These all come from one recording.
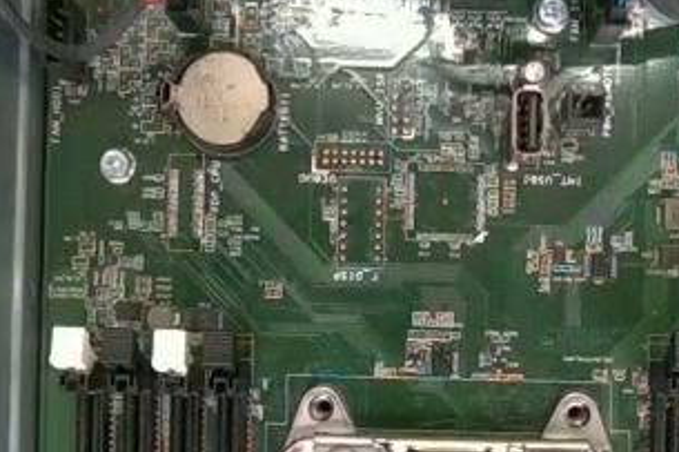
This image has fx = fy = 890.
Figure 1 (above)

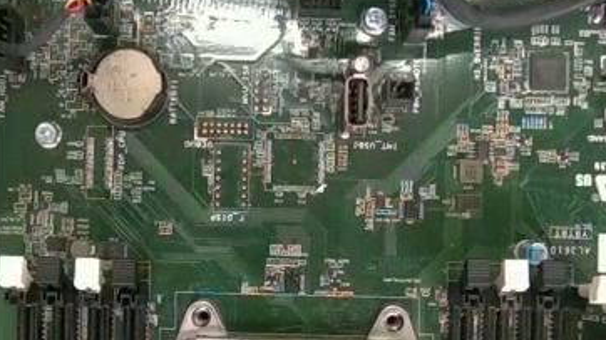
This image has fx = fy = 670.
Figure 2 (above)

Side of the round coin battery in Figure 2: left.
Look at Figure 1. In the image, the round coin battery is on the left.
